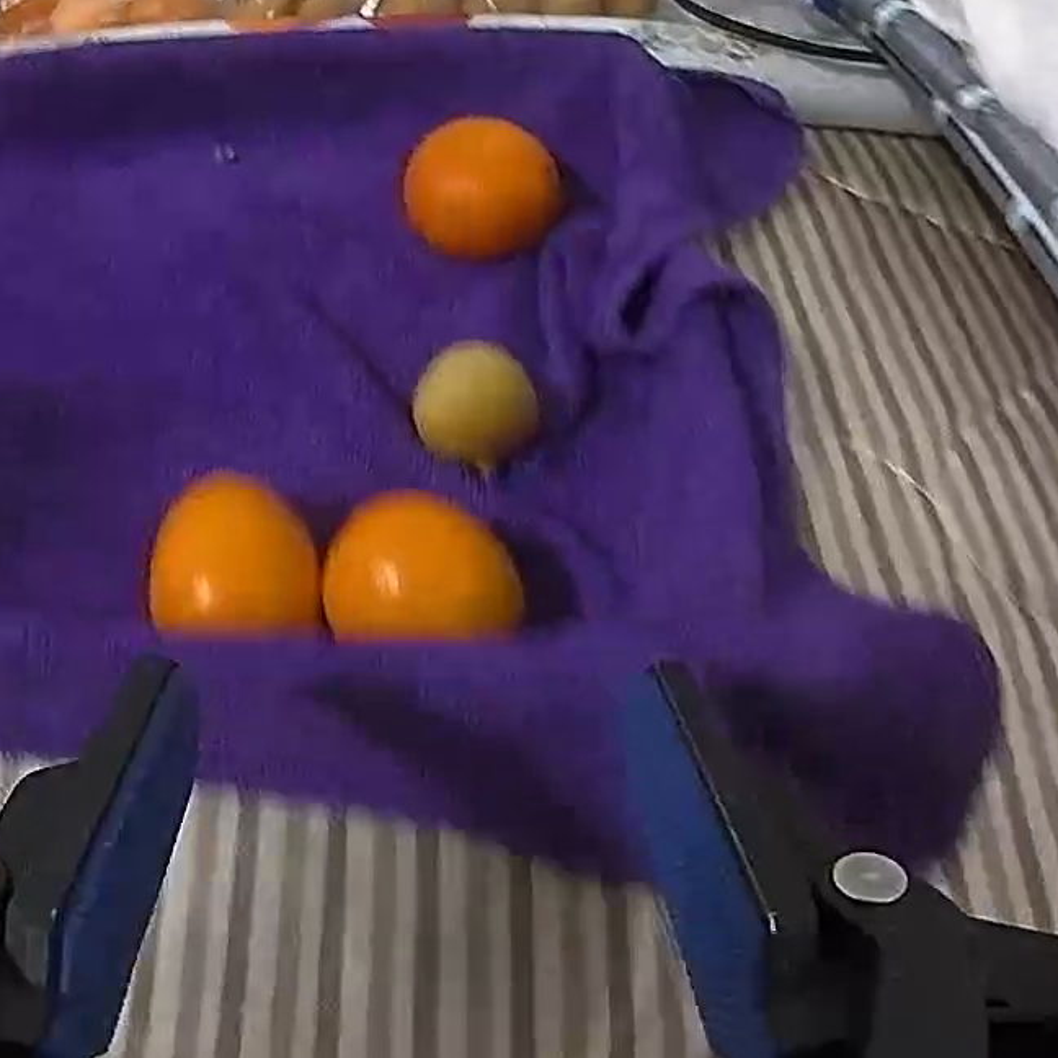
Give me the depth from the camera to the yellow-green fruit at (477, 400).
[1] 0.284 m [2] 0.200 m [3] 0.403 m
[2] 0.200 m
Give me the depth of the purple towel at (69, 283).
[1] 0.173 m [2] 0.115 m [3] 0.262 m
[3] 0.262 m
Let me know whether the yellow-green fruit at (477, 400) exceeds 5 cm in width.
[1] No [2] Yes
[1] No
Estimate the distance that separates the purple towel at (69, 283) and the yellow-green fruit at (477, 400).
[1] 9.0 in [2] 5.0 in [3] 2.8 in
[2] 5.0 in
